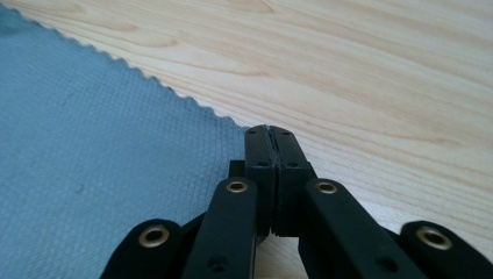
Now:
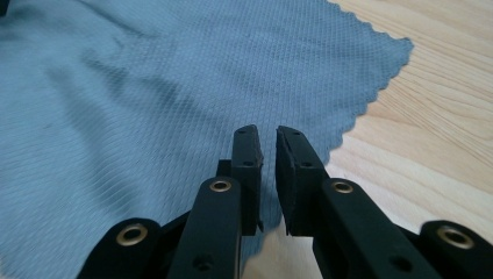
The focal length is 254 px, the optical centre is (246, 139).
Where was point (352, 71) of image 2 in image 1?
hidden
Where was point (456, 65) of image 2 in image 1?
[354, 158]
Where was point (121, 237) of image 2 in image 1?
on the gripper
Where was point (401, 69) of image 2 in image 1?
hidden
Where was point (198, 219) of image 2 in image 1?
on the gripper
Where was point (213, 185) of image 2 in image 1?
on the gripper
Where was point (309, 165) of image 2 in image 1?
on the gripper
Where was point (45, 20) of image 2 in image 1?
out of view
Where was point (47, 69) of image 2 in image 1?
out of view
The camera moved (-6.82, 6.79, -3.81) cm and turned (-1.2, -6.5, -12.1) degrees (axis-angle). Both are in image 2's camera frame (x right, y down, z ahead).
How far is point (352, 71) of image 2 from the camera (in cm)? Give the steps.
In image 1: hidden, so can't triangulate
Estimated depth ≈ 15.7 cm
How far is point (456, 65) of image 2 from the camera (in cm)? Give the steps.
In image 1: (354, 158)
Lens distortion: small
Without the rotation = (354, 158) rotated by (1.2, 6.5, 12.1) degrees = (383, 180)
Shift in y = 180 - 65 = 115 px
Pixels from centre = 180 - 139 = 41 px
Depth = (focal length * move down - pixels from centre * move ahead) / shift = (254 * 6.79 - 41 * (-3.81)) / 115 = (1724.66 - (-156.21)) / 115 = 1880.87 / 115 = 16.4 cm
